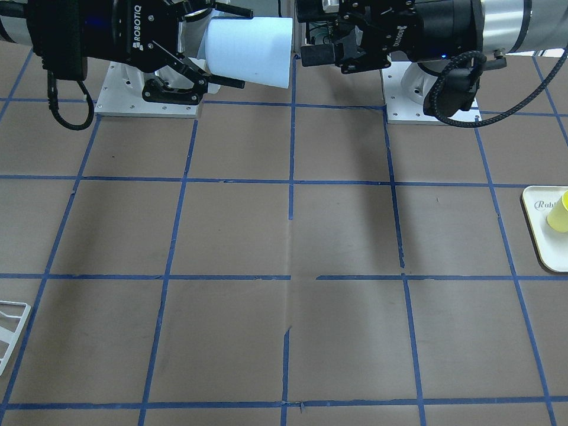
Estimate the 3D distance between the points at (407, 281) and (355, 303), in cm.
12.0
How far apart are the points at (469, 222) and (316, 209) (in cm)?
35.0
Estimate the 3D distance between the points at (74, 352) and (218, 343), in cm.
26.3
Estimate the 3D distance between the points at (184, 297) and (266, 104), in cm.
54.2
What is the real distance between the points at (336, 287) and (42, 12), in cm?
65.2
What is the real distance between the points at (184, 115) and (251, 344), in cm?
60.8
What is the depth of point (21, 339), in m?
0.77
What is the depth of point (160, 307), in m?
0.81
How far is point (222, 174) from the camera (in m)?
0.97
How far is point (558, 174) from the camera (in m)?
1.01
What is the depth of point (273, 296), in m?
0.83
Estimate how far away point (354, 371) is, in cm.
76.5
